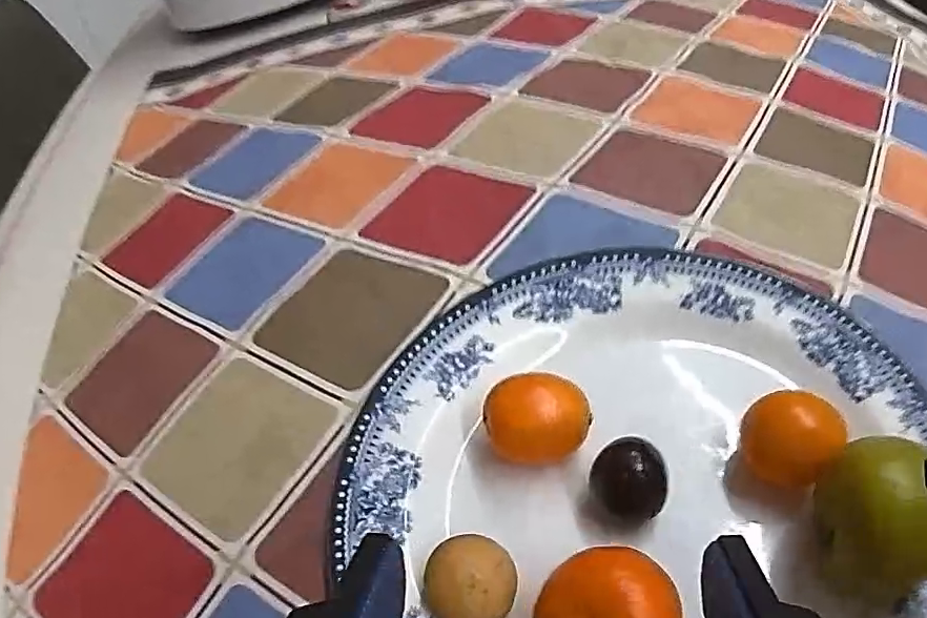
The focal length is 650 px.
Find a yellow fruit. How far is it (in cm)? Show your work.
Location: (469, 582)
Edge pixels: (423, 583), (516, 583)
Apparent size = 516 - 423 = 93 px
Actual size ~ 2.7 cm
Distance = focal length * actual size / apparent size = 650 * 2.7 / 93 = 18.9 cm
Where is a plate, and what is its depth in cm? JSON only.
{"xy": [667, 341], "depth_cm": 24.9}
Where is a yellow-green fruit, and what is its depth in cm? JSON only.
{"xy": [889, 531], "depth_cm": 15.7}
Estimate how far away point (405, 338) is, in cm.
26.1
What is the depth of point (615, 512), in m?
0.20
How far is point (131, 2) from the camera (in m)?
1.25
